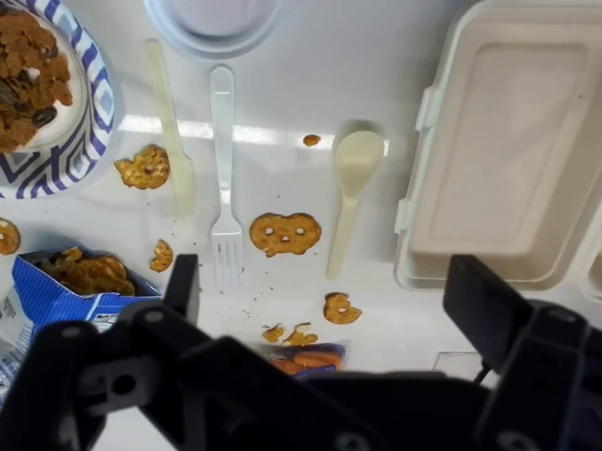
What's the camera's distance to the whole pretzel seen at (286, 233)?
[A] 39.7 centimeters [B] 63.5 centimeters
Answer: A
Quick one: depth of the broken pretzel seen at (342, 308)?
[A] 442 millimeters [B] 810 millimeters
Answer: A
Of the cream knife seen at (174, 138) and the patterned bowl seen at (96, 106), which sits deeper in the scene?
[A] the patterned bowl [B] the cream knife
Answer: B
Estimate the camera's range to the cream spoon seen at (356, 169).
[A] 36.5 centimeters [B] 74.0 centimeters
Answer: A
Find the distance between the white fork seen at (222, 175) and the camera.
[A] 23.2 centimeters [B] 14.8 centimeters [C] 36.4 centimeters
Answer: C
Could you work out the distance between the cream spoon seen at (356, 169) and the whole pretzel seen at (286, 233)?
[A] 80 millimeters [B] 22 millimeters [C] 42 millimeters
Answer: A
